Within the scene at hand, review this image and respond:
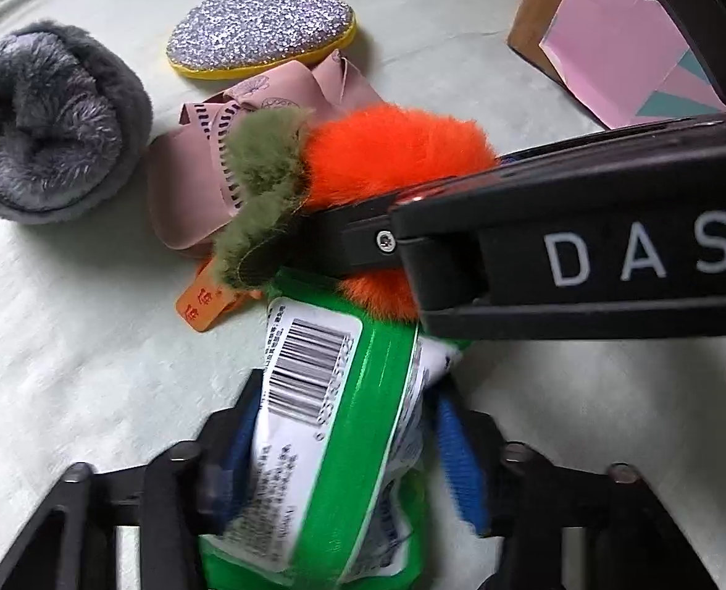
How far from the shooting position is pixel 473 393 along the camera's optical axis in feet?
0.433

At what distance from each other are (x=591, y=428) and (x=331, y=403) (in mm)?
119

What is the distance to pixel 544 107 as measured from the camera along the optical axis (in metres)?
0.209

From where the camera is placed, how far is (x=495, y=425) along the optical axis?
9.1 centimetres

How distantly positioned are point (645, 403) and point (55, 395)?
0.260m

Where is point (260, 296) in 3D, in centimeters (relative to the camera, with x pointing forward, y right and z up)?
(13.2, -3.7, -0.1)

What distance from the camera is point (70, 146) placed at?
99 millimetres

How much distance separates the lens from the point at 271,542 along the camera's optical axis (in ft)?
0.270

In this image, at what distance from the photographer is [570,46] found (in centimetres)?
16.9

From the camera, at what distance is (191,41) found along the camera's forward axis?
0.534 ft

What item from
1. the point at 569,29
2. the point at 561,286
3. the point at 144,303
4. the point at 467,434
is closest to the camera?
the point at 561,286

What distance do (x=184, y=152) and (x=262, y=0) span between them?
0.133 metres

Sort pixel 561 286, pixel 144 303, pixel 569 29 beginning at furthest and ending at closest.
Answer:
pixel 569 29
pixel 144 303
pixel 561 286

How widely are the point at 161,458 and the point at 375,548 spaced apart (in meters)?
0.065

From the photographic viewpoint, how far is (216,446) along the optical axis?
3.15 inches

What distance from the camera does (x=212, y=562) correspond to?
0.080 m

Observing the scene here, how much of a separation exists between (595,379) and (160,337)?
181 millimetres

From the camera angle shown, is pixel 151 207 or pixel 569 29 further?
pixel 569 29

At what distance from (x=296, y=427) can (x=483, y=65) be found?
0.249 m

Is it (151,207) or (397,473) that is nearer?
(397,473)

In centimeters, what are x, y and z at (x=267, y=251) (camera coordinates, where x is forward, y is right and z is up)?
(10.3, -2.7, 1.2)

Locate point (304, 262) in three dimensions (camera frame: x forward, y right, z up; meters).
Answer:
(0.107, -0.017, 0.009)

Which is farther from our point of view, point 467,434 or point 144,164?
point 144,164
